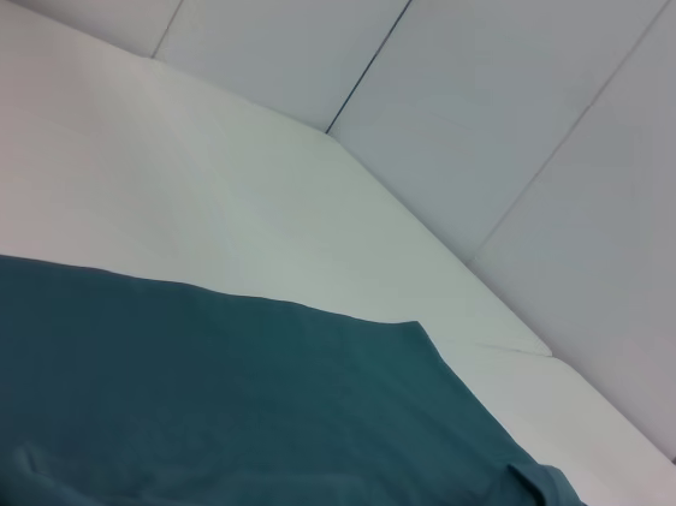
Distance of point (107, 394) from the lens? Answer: 39.7 centimeters
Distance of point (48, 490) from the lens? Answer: 31.6 centimeters
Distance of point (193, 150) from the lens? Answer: 83.6 centimeters
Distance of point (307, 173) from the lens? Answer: 104.3 centimeters
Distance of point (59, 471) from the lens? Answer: 33.4 centimeters
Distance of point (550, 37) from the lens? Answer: 110.0 centimeters
